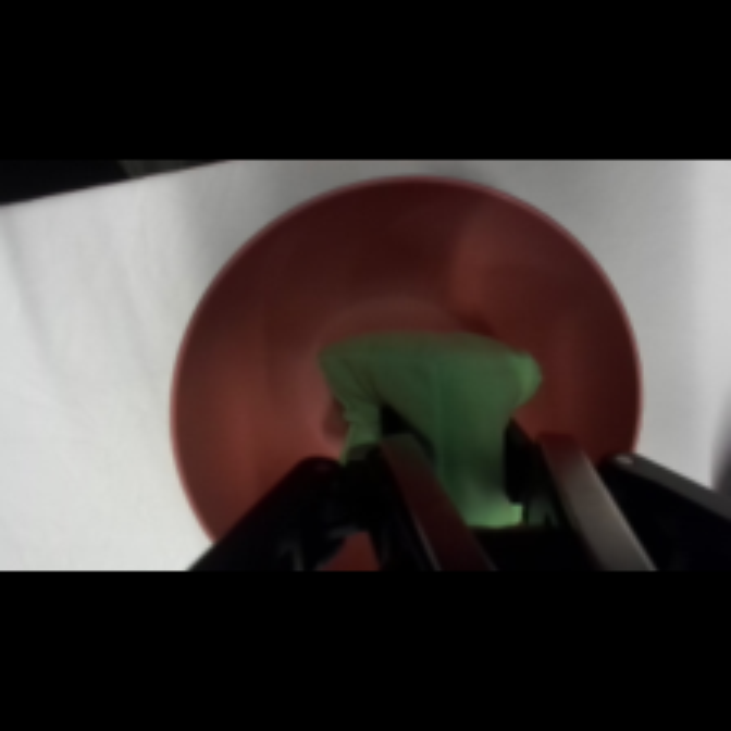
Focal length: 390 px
**Question:** So how far is the surface at [259, 265] from the surface at [327, 256]?
**Answer:** 3.5 centimetres

**Question:** depth of the surface at [8, 207]
**Answer:** 17.8 centimetres

**Question:** What distance separates the surface at [259, 265] from the camera?
**Answer:** 14.2 centimetres

**Question:** How far is the surface at [327, 256] from where the picture was taken?
**Answer:** 16.7 centimetres

